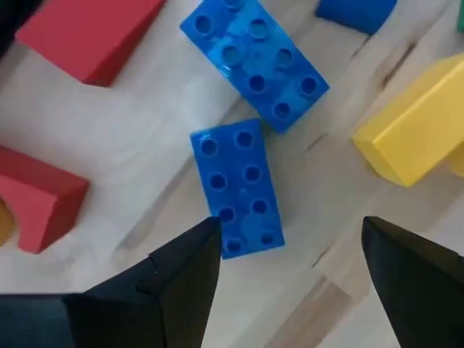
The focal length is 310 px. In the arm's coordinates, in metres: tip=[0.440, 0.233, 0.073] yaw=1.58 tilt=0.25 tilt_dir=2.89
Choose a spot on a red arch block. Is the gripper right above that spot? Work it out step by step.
Red arch block: at (10, 188)
Going straight down, the gripper lands at: (279, 207)
Gap right in the picture ≈ -0.113 m
Gap up in the picture ≈ 0.013 m
Picture right, in the arm's axes = (cos(yaw), sin(yaw)) = (cos(1.58), sin(1.58)) = (-0.009, 1.000)
Picture up, in the arm's axes = (-sin(yaw), cos(yaw)) = (-1.000, -0.009)
Move = gap right · picture right + gap up · picture up = -0.113 · (-0.009, 1.000) + 0.013 · (-1.000, -0.009) = (-0.012, -0.113) m
Goal = tip + move = (0.440, 0.233) + (-0.012, -0.113) = (0.428, 0.120) m
Length of the move = √((-0.012)² + (-0.113)²) = 0.114 m
Lined up (within 0.02 m)? 0.114 ≥ 0.02, so no
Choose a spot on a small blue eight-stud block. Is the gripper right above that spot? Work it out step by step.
Small blue eight-stud block: at (240, 186)
Going straight down, the gripper lands at: (279, 207)
Gap right in the picture ≈ -0.019 m
Gap up in the picture ≈ 0.011 m
Picture right, in the arm's axes = (cos(yaw), sin(yaw)) = (cos(1.58), sin(1.58)) = (-0.009, 1.000)
Picture up, in the arm's axes = (-sin(yaw), cos(yaw)) = (-1.000, -0.009)
Move = gap right · picture right + gap up · picture up = -0.019 · (-0.009, 1.000) + 0.011 · (-1.000, -0.009) = (-0.011, -0.019) m
Goal = tip + move = (0.440, 0.233) + (-0.011, -0.019) = (0.429, 0.214) m
Length of the move = √((-0.011)² + (-0.019)²) = 0.022 m
Lined up (within 0.02 m)? 0.022 ≥ 0.02, so no
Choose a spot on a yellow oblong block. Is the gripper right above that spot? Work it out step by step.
Yellow oblong block: at (431, 115)
Going straight down, the gripper lands at: (279, 207)
Gap right in the picture ≈ 0.067 m
Gap up in the picture ≈ 0.042 m
Picture right, in the arm's axes = (cos(yaw), sin(yaw)) = (cos(1.58), sin(1.58)) = (-0.009, 1.000)
Picture up, in the arm's axes = (-sin(yaw), cos(yaw)) = (-1.000, -0.009)
Move = gap right · picture right + gap up · picture up = 0.067 · (-0.009, 1.000) + 0.042 · (-1.000, -0.009) = (-0.043, 0.067) m
Goal = tip + move = (0.440, 0.233) + (-0.043, 0.067) = (0.397, 0.300) m
Length of the move = √((-0.043)² + 0.067²) = 0.080 m
Lined up (within 0.02 m)? 0.080 ≥ 0.02, so no
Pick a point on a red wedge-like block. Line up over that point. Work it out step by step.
Red wedge-like block: at (92, 35)
Going straight down, the gripper lands at: (279, 207)
Gap right in the picture ≈ -0.078 m
Gap up in the picture ≈ 0.076 m
Picture right, in the arm's axes = (cos(yaw), sin(yaw)) = (cos(1.58), sin(1.58)) = (-0.009, 1.000)
Picture up, in the arm's axes = (-sin(yaw), cos(yaw)) = (-1.000, -0.009)
Move = gap right · picture right + gap up · picture up = -0.078 · (-0.009, 1.000) + 0.076 · (-1.000, -0.009) = (-0.075, -0.079) m
Goal = tip + move = (0.440, 0.233) + (-0.075, -0.079) = (0.365, 0.154) m
Length of the move = √((-0.075)² + (-0.079)²) = 0.109 m
Lined up before moving (within 0.02 m)? 0.109 ≥ 0.02, so no
